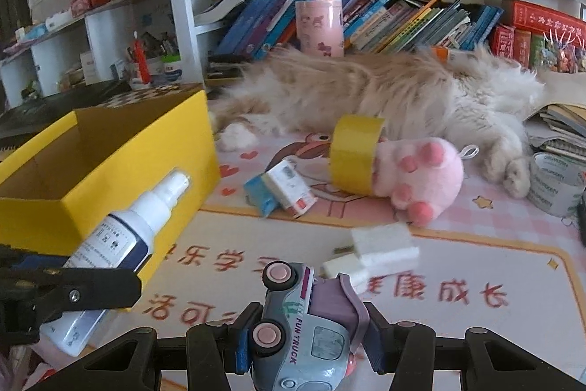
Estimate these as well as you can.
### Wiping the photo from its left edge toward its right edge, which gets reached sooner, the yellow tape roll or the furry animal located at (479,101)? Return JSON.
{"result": "the yellow tape roll"}

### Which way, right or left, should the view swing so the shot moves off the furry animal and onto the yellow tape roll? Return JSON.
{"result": "left"}

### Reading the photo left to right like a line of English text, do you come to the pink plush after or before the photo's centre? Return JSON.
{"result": "after"}

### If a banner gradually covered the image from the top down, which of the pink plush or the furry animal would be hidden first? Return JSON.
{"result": "the furry animal"}

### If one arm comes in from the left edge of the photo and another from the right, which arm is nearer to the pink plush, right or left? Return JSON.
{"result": "right"}

